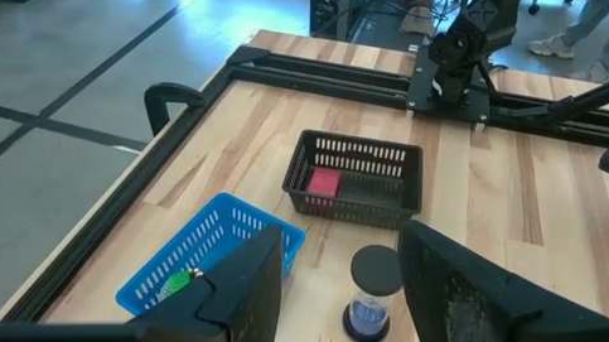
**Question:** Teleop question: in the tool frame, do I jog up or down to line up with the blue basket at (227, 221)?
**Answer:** down

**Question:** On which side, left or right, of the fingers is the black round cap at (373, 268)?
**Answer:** right

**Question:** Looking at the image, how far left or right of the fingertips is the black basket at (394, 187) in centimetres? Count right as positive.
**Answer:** +10.0

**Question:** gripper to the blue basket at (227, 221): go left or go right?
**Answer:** left

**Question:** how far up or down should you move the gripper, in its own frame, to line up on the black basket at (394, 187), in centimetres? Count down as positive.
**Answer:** +15.0

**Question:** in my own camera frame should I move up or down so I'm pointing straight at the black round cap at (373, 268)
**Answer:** down

